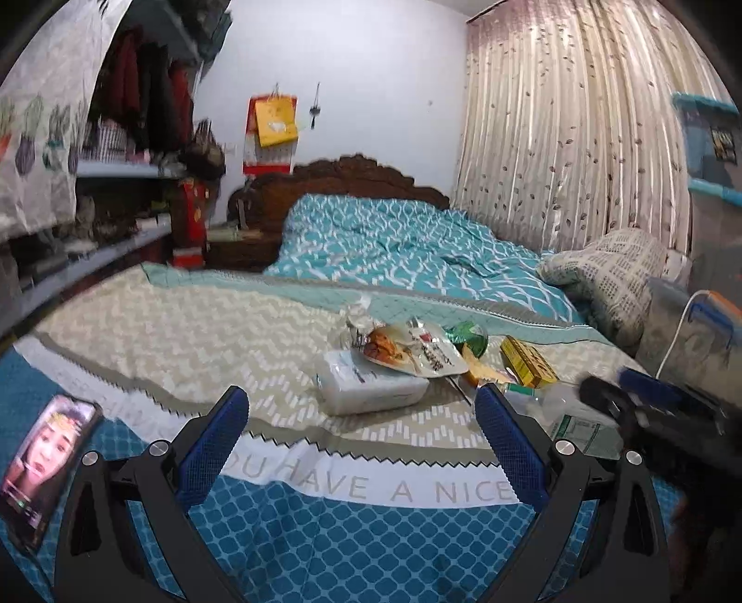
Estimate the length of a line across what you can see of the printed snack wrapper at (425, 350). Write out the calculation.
Real size ≈ 10.8 cm
Endpoints: (368, 334), (464, 362)
Apparent size = √((464 − 368)² + (362 − 334)²) = 100 px
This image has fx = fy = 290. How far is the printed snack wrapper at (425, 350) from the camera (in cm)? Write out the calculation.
Distance from the camera = focal length × real size / apparent size = 290 × 10.8 / 100 = 31.3 cm
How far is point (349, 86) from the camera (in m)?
1.75
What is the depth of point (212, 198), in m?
1.80
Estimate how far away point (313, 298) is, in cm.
50.7
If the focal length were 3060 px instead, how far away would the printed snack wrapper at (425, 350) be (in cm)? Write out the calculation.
Distance from the camera = focal length × real size / apparent size = 3060 × 10.8 / 100 = 330.5 cm
